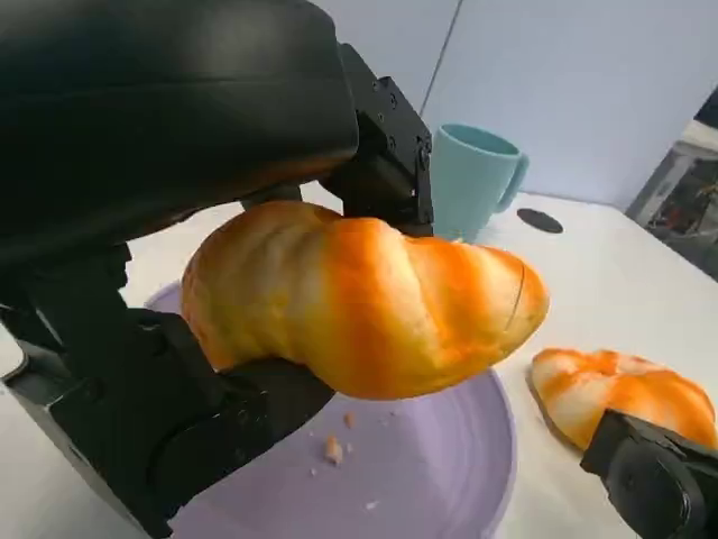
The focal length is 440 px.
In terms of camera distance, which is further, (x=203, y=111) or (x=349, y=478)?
(x=349, y=478)

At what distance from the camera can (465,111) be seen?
0.512 m

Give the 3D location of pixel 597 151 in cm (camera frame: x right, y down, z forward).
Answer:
(31.3, -16.3, 59.1)

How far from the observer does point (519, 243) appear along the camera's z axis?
485 mm

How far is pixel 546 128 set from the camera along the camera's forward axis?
550mm

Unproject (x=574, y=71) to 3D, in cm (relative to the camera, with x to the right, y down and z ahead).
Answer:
(24.1, -23.1, 50.4)

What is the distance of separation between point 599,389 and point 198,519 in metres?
0.225

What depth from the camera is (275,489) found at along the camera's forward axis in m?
0.199

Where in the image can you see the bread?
(360,298)

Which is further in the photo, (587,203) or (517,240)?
(587,203)

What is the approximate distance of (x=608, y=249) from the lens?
1.773 ft

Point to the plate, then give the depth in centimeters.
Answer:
[426,471], 22.7 centimeters

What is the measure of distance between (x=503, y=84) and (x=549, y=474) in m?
0.415

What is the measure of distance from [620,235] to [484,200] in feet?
0.978

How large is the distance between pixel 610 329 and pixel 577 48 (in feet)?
1.029

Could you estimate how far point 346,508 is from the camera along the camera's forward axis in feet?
0.658

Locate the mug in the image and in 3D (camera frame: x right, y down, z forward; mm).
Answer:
(470, 181), at (94, -81, 395)

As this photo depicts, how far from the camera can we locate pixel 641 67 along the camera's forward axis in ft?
1.701

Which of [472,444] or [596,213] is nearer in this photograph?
[472,444]

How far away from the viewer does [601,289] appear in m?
0.454
